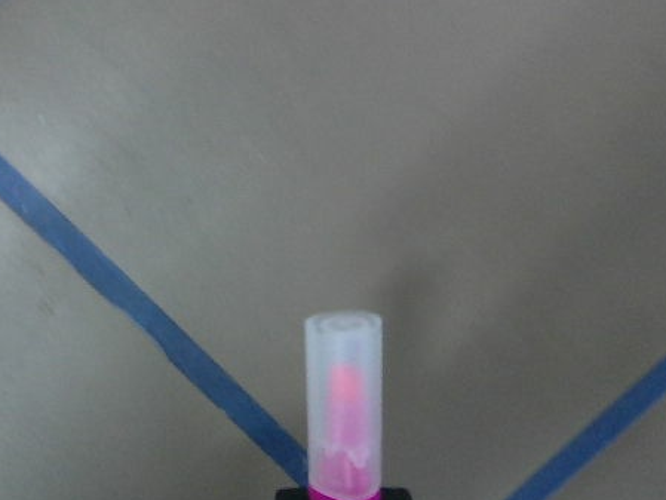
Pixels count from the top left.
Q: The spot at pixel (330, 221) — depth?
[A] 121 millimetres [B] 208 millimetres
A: [B]
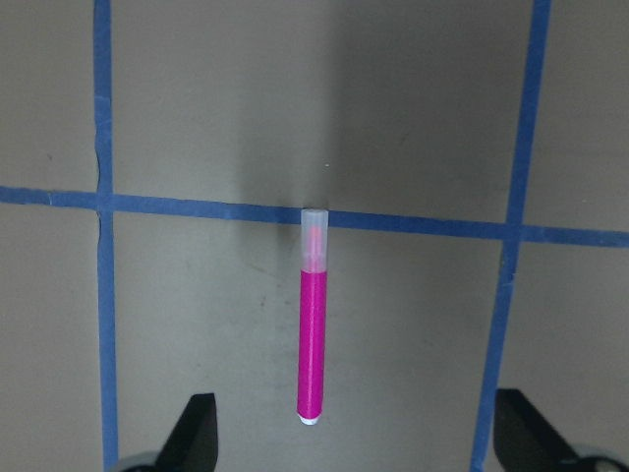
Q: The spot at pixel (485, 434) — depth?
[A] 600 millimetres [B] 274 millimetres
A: [B]
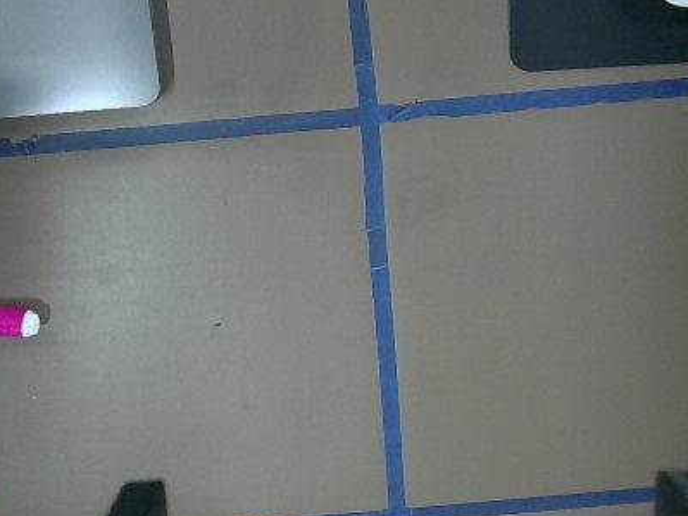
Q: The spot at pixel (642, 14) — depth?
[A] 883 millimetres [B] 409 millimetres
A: [B]
